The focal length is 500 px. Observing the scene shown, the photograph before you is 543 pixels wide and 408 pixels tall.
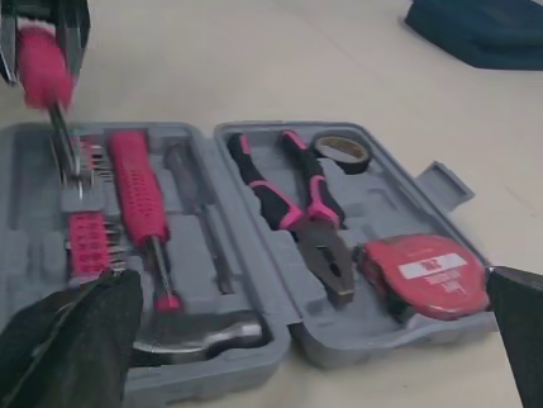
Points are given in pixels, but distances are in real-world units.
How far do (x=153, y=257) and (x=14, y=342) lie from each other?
177 millimetres

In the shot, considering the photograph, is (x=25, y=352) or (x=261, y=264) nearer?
(x=25, y=352)

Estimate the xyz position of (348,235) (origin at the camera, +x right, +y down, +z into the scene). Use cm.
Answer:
(4.4, 1.7, 28.0)

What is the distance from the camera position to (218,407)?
195 mm

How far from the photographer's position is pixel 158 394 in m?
0.18

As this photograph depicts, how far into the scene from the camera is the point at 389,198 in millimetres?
323

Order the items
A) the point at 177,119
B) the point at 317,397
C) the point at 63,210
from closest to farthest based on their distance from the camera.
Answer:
1. the point at 317,397
2. the point at 63,210
3. the point at 177,119

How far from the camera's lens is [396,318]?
9.39 inches

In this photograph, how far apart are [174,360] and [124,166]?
13.2 cm

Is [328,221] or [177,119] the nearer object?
[328,221]

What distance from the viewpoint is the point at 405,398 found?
214 mm

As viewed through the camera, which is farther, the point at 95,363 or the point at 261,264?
the point at 261,264

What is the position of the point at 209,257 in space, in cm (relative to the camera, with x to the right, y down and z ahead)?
(-3.0, 2.6, 24.3)

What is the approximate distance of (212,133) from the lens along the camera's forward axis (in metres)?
0.37

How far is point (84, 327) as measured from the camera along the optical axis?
0.07 m

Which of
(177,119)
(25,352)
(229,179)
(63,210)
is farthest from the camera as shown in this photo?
(177,119)

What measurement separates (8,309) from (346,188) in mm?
201

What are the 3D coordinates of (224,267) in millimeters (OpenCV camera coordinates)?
(-23, 31, 243)

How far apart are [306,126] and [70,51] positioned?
6.57 inches

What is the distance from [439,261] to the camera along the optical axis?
257mm

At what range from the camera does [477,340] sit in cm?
24.5

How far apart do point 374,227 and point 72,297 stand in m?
0.23

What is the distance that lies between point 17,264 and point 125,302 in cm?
15.7
